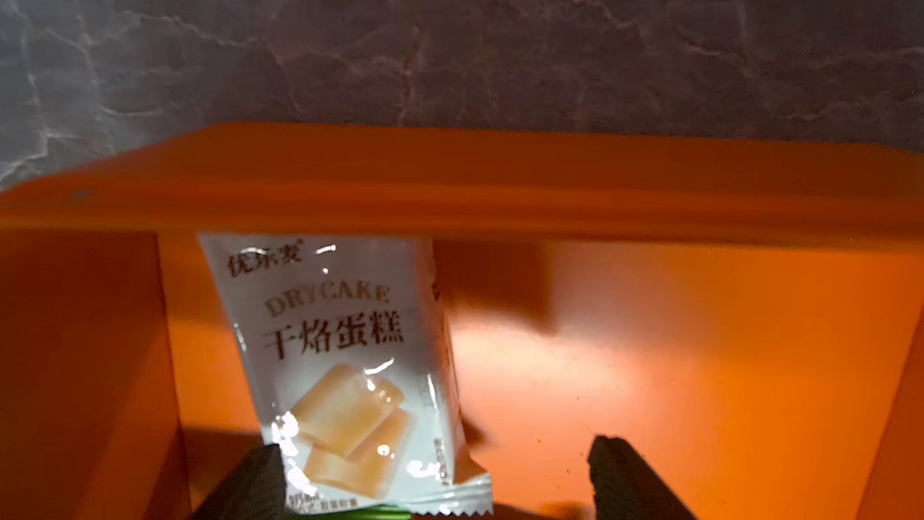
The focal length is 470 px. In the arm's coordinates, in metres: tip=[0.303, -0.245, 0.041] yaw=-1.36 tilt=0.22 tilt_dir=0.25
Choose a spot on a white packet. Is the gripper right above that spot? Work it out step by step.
White packet: at (351, 361)
Where the gripper would land: (439, 421)
Error right in the picture ≈ -0.018 m
Error up in the picture ≈ 0.016 m
Picture right, in the arm's axes = (cos(yaw), sin(yaw)) = (cos(-1.36), sin(-1.36)) = (0.209, -0.978)
Picture up, in the arm's axes = (-sin(yaw), cos(yaw)) = (0.978, 0.209)
Move = error right × picture right + error up × picture up = -0.018 × (0.209, -0.978) + 0.016 × (0.978, 0.209) = (0.012, 0.021) m
Goal = tip + move = (0.303, -0.245) + (0.012, 0.021) = (0.315, -0.224) m
Distance to move = √(0.012² + 0.021²) = 0.024 m
Lined up (within 0.02 m)? 0.024 ≥ 0.02, so no
